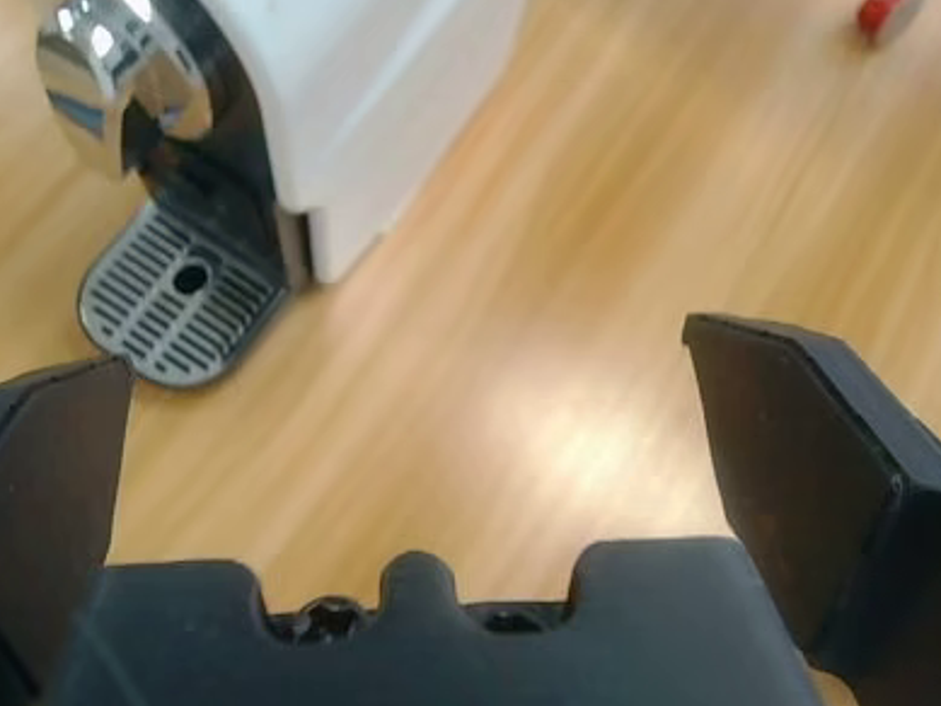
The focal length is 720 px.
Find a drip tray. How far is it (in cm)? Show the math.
Pixel: (172, 301)
Opposite edges: (103, 256), (244, 350)
Apparent size = √((244 - 103)² + (350 - 256)²) = 169 px
True size ≈ 8.0 cm
Depth = focal length × true size / apparent size = 720 × 8.0 / 169 = 34.1 cm
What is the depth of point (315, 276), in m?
0.36
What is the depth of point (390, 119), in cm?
28.6
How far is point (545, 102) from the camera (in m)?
0.41
